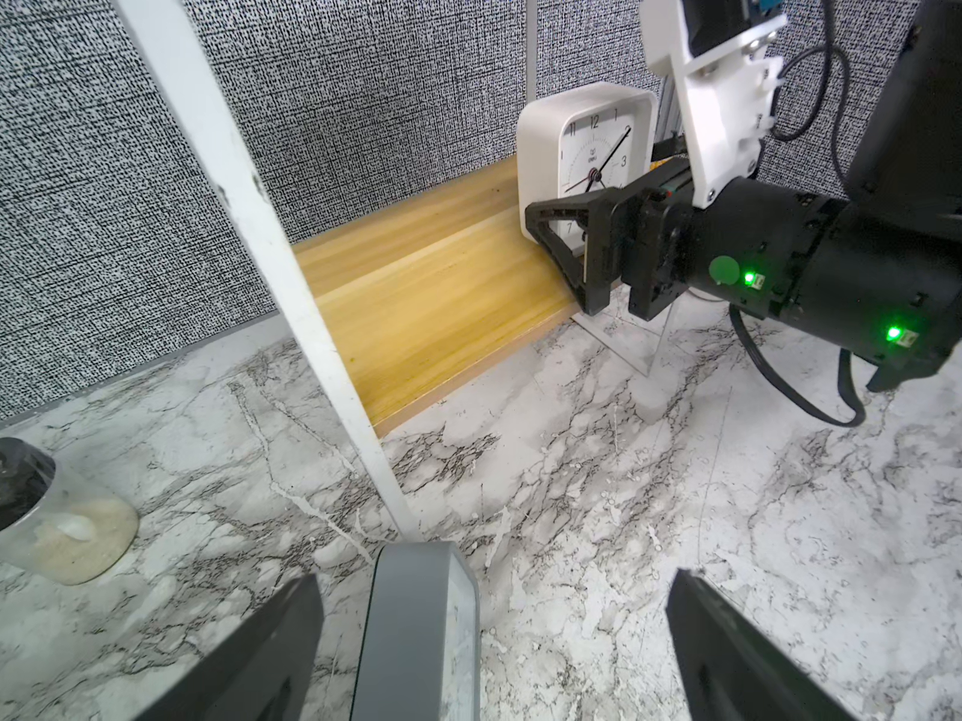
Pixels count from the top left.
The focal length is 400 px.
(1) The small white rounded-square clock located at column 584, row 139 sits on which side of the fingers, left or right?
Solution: Right, as far as I can tell.
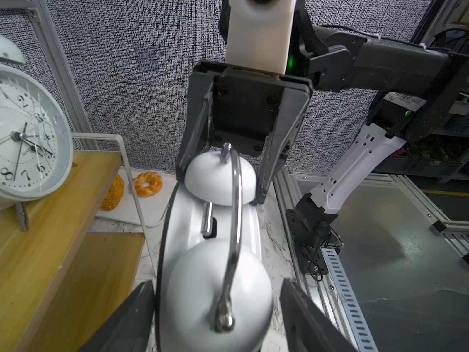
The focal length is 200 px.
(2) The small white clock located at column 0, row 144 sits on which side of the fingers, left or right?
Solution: Left, as far as I can tell.
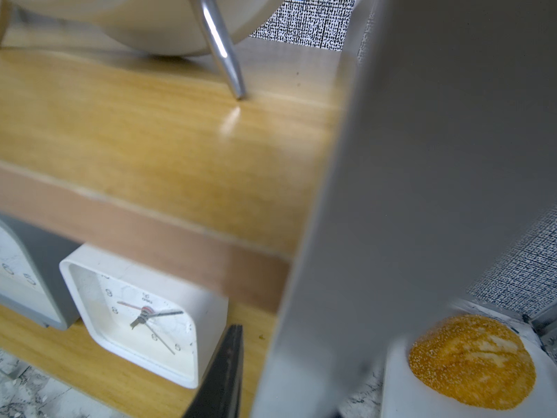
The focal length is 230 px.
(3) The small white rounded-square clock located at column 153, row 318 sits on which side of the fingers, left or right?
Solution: Left, as far as I can tell.
